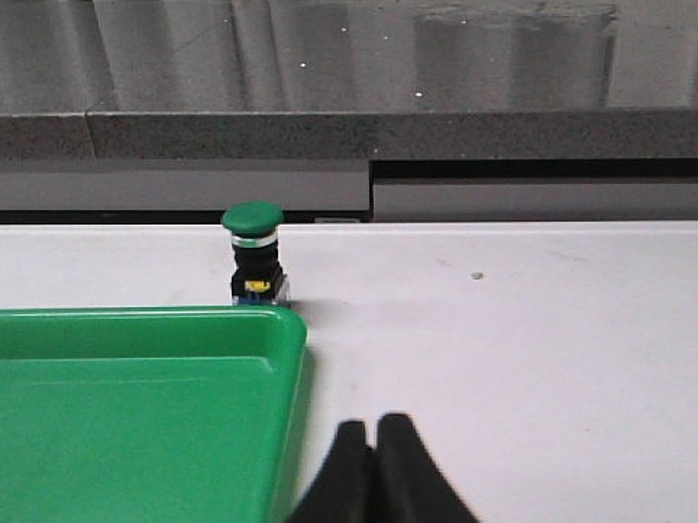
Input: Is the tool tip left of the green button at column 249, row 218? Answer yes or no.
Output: no
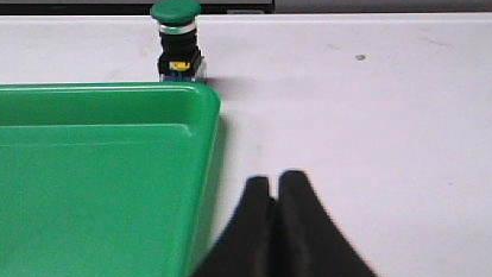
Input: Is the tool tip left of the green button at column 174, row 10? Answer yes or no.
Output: no
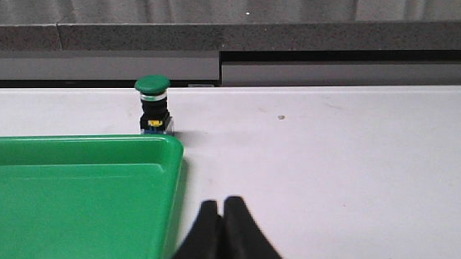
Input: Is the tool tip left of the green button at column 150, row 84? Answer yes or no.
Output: no
